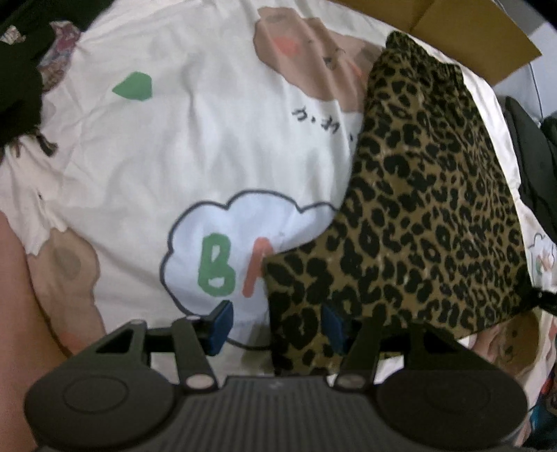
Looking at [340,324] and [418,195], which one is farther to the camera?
[418,195]

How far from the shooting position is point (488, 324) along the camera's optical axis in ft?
0.811

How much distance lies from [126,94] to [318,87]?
0.697 feet

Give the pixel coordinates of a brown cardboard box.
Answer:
(463, 35)

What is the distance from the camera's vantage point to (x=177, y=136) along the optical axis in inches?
8.08

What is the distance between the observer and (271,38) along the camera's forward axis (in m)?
0.249

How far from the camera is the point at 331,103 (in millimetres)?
246

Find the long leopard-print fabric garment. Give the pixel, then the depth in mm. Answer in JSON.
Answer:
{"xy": [428, 194], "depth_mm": 245}

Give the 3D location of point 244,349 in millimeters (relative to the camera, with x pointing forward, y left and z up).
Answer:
(192, 25, -84)

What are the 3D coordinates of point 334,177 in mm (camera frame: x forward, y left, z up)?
(244, -59, 68)

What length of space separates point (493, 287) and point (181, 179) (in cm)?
40.8

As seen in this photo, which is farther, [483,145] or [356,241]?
[483,145]

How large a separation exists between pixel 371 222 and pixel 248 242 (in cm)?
11.6

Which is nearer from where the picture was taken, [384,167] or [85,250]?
[85,250]

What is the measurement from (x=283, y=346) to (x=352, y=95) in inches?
10.90

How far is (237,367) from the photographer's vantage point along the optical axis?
18.8cm

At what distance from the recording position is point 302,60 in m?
0.251

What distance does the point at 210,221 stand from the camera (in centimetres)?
20.4

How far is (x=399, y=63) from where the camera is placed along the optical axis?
0.259 metres
